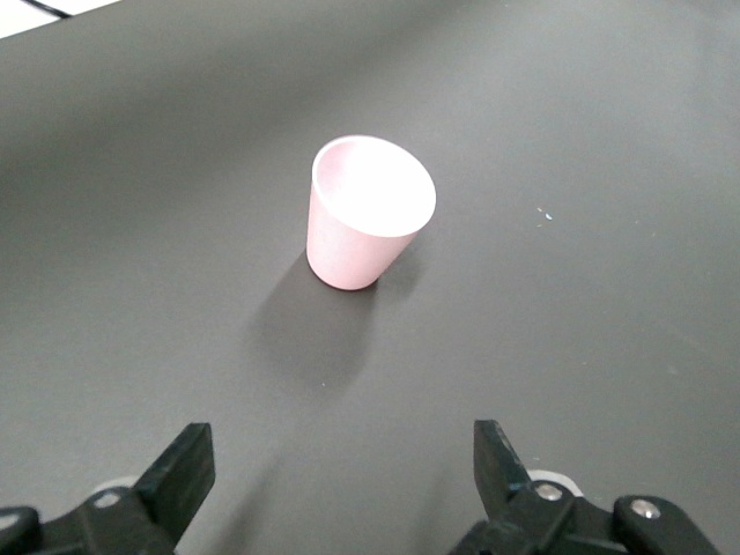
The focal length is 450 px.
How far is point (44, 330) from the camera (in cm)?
24.8
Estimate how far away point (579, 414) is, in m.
0.318
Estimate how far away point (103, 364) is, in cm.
24.7
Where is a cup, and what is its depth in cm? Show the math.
Location: (374, 197)
Endpoints: (365, 285), (378, 138)
Apparent size = √((378 − 365)² + (285 − 138)²) = 148 px
Physical size ≈ 9.6 cm
Depth = focal length × physical size / apparent size = 450 × 9.6 / 148 = 29.2 cm
